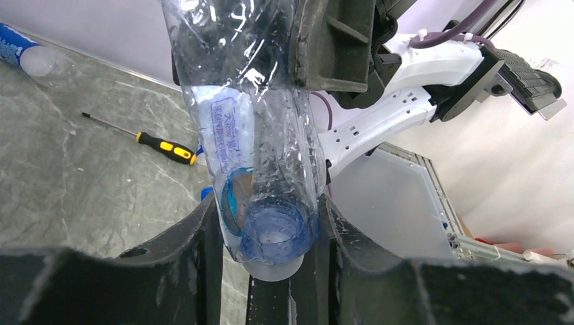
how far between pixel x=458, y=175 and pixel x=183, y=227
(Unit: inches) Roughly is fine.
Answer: 48
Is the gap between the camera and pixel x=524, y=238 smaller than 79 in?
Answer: yes
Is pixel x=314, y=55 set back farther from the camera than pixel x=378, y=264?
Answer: yes
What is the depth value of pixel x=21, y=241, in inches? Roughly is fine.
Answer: 14
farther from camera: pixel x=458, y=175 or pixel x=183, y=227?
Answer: pixel x=458, y=175
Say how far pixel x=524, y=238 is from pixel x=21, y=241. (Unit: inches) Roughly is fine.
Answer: 72
